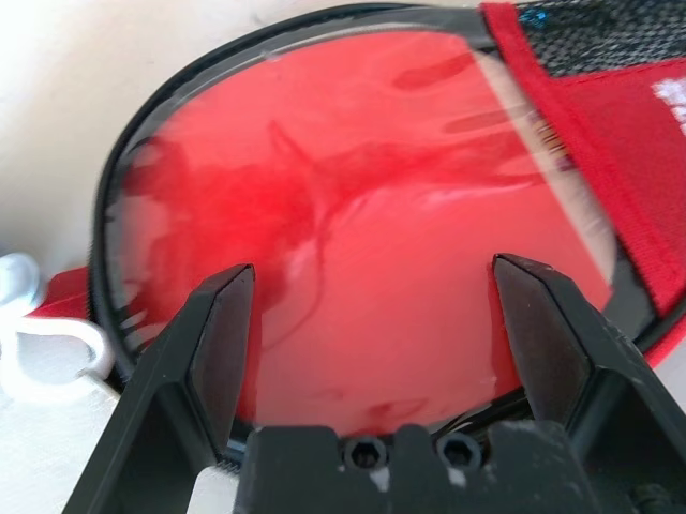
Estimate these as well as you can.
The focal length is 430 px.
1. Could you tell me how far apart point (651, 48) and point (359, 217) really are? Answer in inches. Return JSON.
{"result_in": 5.2}
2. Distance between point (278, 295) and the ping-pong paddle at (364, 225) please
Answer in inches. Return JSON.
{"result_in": 1.4}
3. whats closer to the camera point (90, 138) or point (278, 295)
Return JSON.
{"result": "point (278, 295)"}
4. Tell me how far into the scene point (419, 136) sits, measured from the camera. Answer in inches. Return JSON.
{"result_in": 5.9}
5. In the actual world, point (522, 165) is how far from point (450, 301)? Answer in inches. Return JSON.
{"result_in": 2.2}
